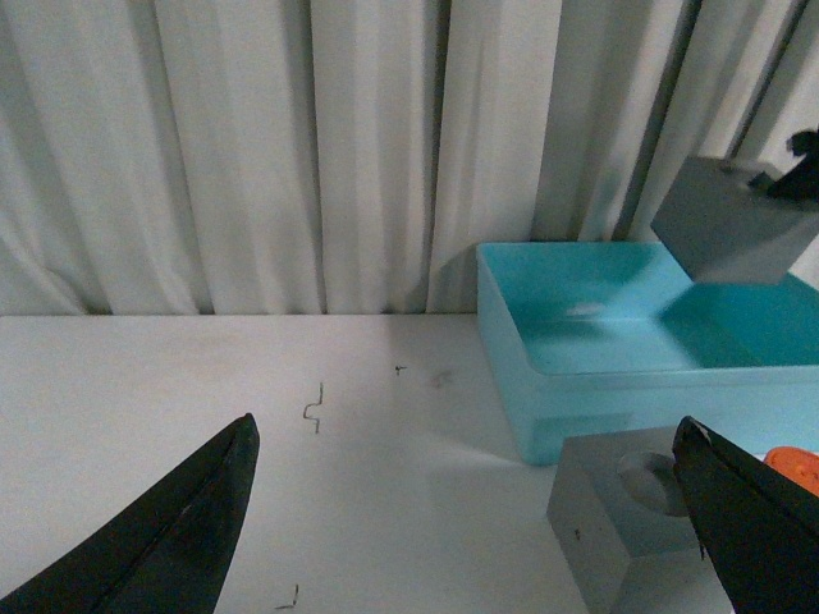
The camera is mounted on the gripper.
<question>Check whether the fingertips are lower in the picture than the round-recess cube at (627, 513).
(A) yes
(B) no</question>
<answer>B</answer>
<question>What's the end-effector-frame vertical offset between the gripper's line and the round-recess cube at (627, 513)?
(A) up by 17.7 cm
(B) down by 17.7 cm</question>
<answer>B</answer>
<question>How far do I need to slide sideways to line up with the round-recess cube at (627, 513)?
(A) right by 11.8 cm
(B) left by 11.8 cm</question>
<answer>A</answer>
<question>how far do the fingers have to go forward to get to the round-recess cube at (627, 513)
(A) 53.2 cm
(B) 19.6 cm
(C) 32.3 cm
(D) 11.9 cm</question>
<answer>D</answer>
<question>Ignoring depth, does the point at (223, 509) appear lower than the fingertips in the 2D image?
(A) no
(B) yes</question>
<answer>B</answer>
